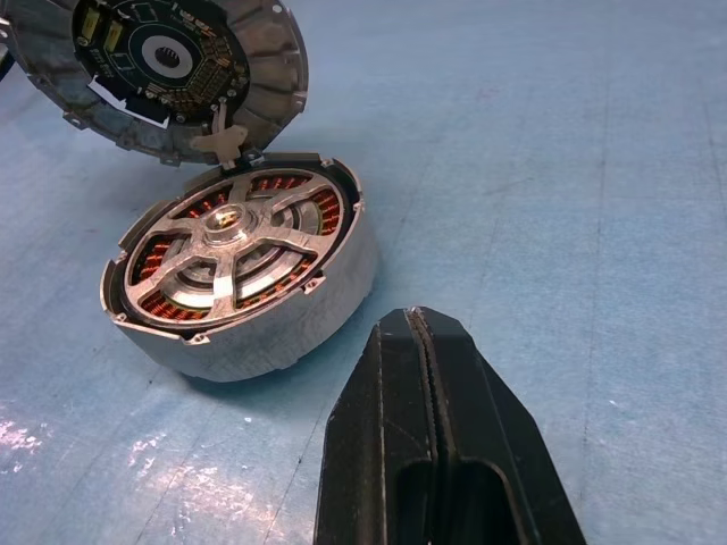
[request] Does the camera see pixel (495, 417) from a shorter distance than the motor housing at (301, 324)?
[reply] Yes.
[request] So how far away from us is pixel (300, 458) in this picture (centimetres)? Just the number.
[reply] 13
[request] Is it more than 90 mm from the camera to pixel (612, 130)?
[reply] Yes.
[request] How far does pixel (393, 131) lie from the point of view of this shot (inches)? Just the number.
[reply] 10
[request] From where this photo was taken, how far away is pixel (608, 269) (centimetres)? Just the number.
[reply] 15
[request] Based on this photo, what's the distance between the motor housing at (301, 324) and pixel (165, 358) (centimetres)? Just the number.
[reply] 5
